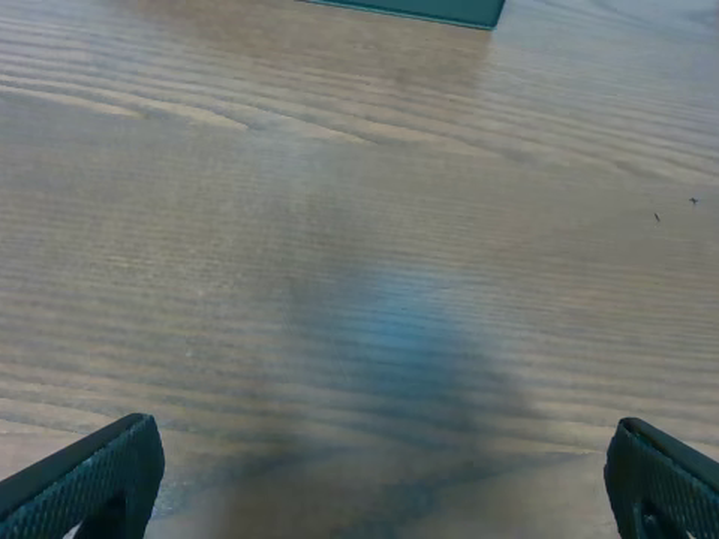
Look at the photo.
Input: How far away does point [75, 101] sit from the point where this was shot? Answer in a sentence.
Output: Point [75, 101] is at a depth of 11 in.
Input: How far away does point [243, 144] sit from the point where this was shot? Answer in a sentence.
Output: Point [243, 144] is at a depth of 11 in.
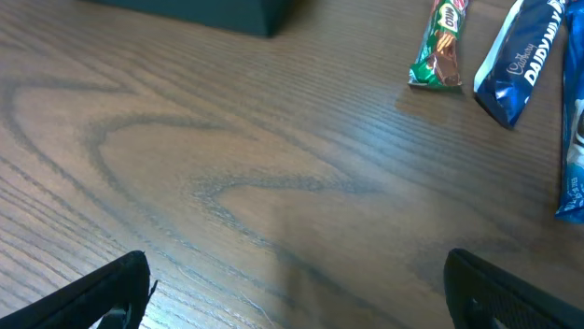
Input: How far away does point [63, 75] sit from the point where this was shot? Answer in a sentence.
Output: Point [63, 75] is at a depth of 9 in.
Input: How far away does point [471, 54] sit from the point where this was shot? Answer in a sentence.
Output: Point [471, 54] is at a depth of 9 in.
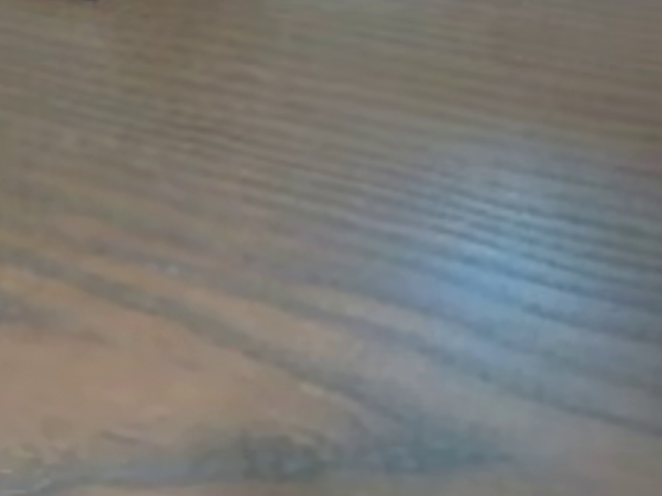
Input: How far away does point [435, 16] sit from the point where this was shot? Answer in a sentence.
Output: Point [435, 16] is at a depth of 10 in.
Input: How far away does point [147, 407] sit from the point where this was shot? Answer in a sentence.
Output: Point [147, 407] is at a depth of 8 in.
